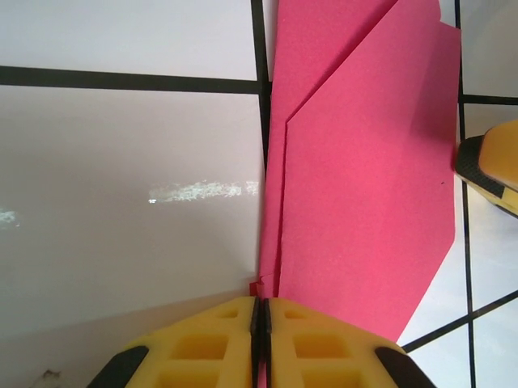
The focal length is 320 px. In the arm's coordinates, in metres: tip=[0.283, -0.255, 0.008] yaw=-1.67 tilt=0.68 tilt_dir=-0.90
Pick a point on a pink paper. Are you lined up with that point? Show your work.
Pink paper: pixel (369, 217)
Where the gripper would land, going straight down: (258, 310)
Gap right in the picture ≈ 0.045 m
Gap up in the picture ≈ 0.026 m
Picture right, in the arm's axes = (cos(yaw), sin(yaw)) = (cos(-1.67), sin(-1.67)) = (-0.099, -0.995)
Picture up, in the arm's axes = (-sin(yaw), cos(yaw)) = (0.995, -0.099)
Move = gap right · picture right + gap up · picture up = 0.045 · (-0.099, -0.995) + 0.026 · (0.995, -0.099) = (0.021, -0.047) m
New position = tip + move = (0.283, -0.255) + (0.021, -0.047) = (0.304, -0.302) m
Distance to move = √(0.021² + (-0.047)²) = 0.051 m
Lined up (within 0.02 m)? 0.051 ≥ 0.02, so no
